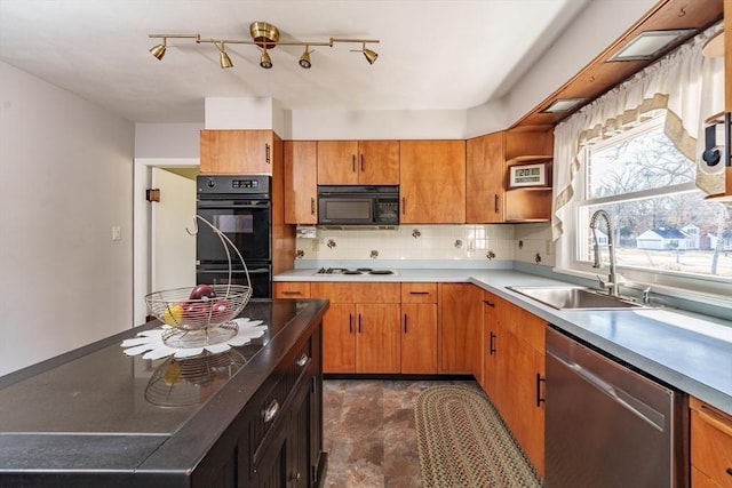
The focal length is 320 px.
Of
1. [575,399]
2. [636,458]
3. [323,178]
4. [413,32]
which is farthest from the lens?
[323,178]

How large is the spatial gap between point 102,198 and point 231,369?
117 inches

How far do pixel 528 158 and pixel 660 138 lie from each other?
904mm

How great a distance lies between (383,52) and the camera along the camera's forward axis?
1.95m

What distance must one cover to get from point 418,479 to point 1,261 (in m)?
2.88

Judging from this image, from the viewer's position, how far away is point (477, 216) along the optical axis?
2707mm

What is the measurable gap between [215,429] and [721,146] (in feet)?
4.54

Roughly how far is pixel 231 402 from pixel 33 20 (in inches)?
93.2

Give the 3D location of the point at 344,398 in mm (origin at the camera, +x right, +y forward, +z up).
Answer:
(-156, 2340, -1137)

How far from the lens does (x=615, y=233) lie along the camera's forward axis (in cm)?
192

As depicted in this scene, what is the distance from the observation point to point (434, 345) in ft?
8.40

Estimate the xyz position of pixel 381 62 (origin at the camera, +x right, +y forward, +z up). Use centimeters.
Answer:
(10, 207, 119)

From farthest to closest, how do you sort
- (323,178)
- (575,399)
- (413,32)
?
1. (323,178)
2. (413,32)
3. (575,399)

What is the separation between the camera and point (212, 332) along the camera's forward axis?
3.34 ft

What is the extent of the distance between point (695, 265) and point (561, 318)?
0.71 meters

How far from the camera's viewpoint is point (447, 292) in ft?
8.32

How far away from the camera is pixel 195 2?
1.54m

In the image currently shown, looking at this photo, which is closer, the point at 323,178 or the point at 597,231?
the point at 597,231

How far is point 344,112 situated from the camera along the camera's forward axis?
9.41 feet

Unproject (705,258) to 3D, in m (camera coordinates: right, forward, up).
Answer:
(1.46, 1.36, -0.06)

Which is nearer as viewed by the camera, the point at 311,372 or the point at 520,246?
the point at 311,372

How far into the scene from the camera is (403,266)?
3076mm

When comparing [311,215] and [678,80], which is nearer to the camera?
[678,80]
